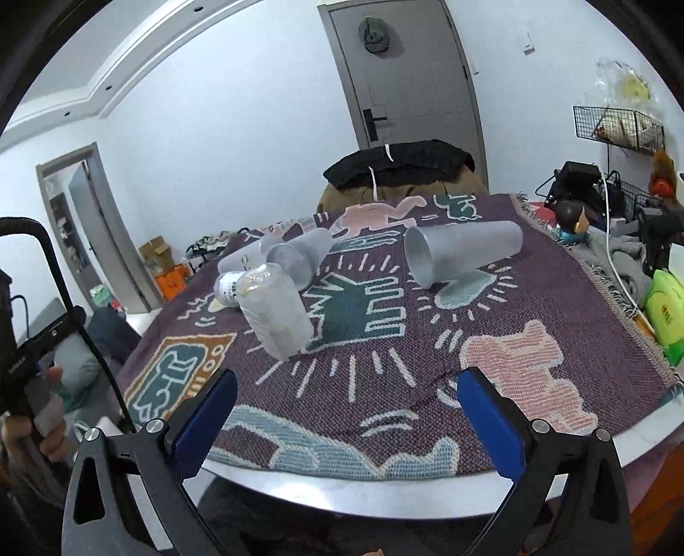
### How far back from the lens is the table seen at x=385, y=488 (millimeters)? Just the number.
164

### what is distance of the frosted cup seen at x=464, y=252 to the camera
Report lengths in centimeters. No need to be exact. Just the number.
32

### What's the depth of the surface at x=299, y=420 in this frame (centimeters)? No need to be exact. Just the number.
23

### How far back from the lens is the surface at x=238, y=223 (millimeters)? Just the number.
2070

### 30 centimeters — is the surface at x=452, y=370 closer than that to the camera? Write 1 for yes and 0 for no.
1

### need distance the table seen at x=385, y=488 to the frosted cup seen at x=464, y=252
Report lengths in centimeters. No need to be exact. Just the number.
29

